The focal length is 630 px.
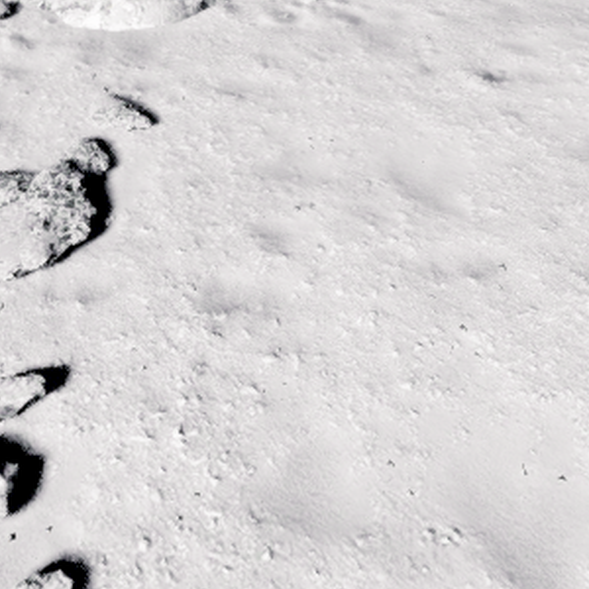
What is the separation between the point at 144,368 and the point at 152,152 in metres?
3.49

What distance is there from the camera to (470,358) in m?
6.27

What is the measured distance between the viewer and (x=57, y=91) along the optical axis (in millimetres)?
9371

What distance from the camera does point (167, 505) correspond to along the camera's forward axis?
5.36 m

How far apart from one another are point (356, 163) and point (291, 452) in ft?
13.5

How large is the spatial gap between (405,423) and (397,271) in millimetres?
1797

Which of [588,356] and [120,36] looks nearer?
[588,356]

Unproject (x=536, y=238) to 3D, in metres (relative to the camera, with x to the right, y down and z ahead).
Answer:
(2.78, -0.68, 7.32)

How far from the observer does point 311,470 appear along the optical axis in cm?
557

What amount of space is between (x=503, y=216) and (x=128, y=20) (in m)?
7.51

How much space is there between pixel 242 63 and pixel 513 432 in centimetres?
710

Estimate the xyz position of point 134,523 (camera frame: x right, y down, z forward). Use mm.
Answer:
(-1300, 1806, 5274)

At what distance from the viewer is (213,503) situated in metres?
5.38

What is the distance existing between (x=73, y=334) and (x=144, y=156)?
2982 millimetres

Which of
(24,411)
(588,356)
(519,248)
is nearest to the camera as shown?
(24,411)

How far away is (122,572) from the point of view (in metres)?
5.05

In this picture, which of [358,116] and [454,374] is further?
[358,116]

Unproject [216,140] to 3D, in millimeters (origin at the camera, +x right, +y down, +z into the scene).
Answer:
(-1093, -2182, 8558)

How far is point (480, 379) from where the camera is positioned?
612 centimetres

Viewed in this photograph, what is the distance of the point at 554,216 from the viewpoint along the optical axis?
7557 mm

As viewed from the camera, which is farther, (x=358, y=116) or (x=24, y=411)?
(x=358, y=116)

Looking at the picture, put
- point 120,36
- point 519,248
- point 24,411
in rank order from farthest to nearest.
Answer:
point 120,36, point 519,248, point 24,411

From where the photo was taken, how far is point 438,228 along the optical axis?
24.3ft
